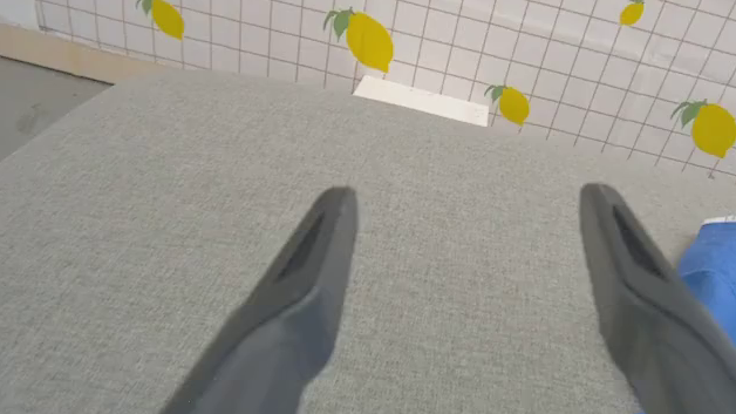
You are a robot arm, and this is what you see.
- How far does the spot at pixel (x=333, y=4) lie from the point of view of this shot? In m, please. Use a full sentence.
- Relative to the camera, the spot at pixel (x=333, y=4) sits at a depth of 0.912 metres.
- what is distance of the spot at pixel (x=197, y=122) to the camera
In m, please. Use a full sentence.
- The spot at pixel (x=197, y=122) has a depth from the camera of 0.405 metres.
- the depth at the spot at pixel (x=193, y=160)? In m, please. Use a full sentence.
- The camera is separated from the spot at pixel (x=193, y=160) by 0.368 metres.
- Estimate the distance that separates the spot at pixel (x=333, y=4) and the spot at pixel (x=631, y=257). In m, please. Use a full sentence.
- The vector from the spot at pixel (x=333, y=4) to the spot at pixel (x=631, y=257) has a length of 0.888 metres.
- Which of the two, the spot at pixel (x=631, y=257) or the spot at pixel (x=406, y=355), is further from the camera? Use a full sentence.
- Of the spot at pixel (x=631, y=257) and the spot at pixel (x=406, y=355), the one with the larger depth is the spot at pixel (x=406, y=355).
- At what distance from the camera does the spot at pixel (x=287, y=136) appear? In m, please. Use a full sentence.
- From where the picture was taken, the spot at pixel (x=287, y=136) is about 0.399 metres away.
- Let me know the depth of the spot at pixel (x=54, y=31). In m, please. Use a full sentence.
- Measured from the camera, the spot at pixel (x=54, y=31) is 1.061 metres away.
